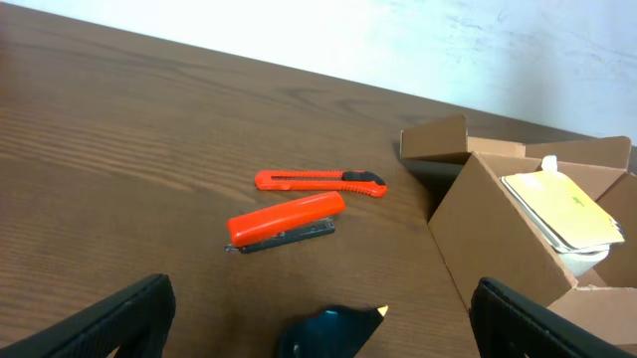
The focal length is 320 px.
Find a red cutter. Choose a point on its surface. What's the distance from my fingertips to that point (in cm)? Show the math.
Where the fingertips would meet: at (317, 294), depth ≈ 9.5 cm
Red cutter: at (359, 182), depth ≈ 36.3 cm
Ahead = object depth - fingertip depth = 36.3 - 9.5 = 26.8 cm
Right of the fingertips ≈ 4.4 cm
Down from the fingertips ≈ -3.1 cm
Total distance = √(ahead² + right² + down²) = √(26.8² + 4.4² + (-3.1)²) = 27.3 cm
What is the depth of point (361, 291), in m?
0.271
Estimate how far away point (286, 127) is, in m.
0.434
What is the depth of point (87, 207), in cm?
27.3
